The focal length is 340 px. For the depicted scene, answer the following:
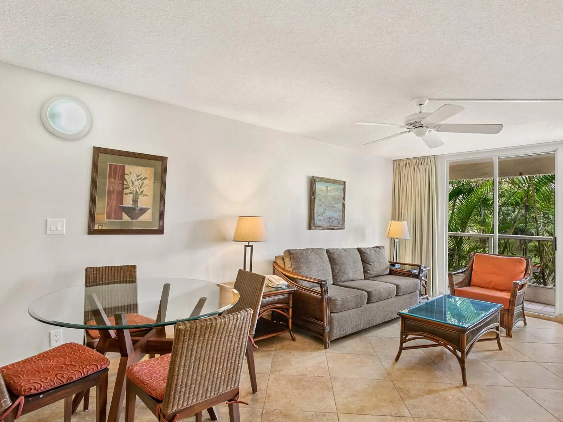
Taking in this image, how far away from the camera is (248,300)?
7.99ft

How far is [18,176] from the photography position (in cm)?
259

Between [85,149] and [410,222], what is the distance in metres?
4.81

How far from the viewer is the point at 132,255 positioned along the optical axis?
3.13 metres

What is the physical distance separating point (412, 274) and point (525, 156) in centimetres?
240

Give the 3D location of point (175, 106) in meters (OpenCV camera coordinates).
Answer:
(-1.08, -1.06, 3.41)

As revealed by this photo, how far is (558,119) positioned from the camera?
344cm

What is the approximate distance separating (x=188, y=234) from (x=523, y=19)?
122 inches

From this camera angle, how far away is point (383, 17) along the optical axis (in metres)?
1.84

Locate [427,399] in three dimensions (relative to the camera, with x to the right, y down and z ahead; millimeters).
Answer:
(1033, 1340, 2390)

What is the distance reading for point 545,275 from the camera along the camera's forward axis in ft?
15.2

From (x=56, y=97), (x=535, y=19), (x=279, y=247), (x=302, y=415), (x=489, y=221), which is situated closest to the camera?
(x=535, y=19)

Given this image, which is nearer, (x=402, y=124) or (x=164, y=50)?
(x=164, y=50)

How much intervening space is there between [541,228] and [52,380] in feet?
18.4

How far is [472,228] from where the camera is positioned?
207 inches

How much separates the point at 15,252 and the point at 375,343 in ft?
10.9

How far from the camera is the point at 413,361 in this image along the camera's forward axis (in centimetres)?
302

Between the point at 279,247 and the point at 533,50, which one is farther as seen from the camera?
the point at 279,247

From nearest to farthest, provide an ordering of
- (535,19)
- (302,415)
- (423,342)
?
(535,19) → (302,415) → (423,342)

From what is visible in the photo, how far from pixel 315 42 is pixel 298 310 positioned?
2.66 meters

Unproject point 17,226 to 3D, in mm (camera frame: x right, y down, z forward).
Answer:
(-2017, 121, 2579)

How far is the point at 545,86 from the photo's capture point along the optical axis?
264 cm

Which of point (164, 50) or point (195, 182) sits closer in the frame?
point (164, 50)
